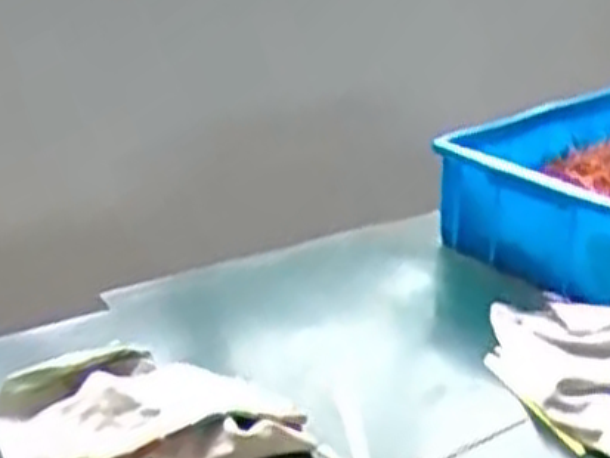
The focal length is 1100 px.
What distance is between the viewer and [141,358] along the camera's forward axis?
676 millimetres

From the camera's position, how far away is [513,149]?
0.923 metres

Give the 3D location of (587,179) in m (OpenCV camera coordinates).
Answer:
(0.219, -0.038, 0.860)

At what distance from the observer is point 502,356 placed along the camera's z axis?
72.5 centimetres

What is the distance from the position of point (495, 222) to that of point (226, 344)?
22.6cm

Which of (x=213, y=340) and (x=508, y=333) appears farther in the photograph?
(x=213, y=340)

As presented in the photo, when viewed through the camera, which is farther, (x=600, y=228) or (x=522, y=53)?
(x=522, y=53)

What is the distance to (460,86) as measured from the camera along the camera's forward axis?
1.689 meters

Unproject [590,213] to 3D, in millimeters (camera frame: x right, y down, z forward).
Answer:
(197, -11, 767)

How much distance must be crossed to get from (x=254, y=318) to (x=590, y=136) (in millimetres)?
337

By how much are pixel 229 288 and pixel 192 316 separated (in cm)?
3.8

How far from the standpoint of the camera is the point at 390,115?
5.335 ft

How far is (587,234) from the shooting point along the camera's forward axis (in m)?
0.774

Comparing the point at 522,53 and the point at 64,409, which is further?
the point at 522,53

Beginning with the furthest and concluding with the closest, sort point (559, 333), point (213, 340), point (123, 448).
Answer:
point (213, 340) > point (559, 333) > point (123, 448)

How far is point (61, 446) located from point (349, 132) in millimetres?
1027

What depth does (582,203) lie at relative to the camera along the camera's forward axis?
76.7cm

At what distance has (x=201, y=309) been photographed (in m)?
0.828

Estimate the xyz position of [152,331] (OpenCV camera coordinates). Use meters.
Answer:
(-0.110, 0.074, 0.794)

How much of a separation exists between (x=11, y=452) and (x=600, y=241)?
0.419m

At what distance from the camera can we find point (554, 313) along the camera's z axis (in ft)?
2.454

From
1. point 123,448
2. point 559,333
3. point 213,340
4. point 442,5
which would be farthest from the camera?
point 442,5

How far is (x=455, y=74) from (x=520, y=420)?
107.5 centimetres
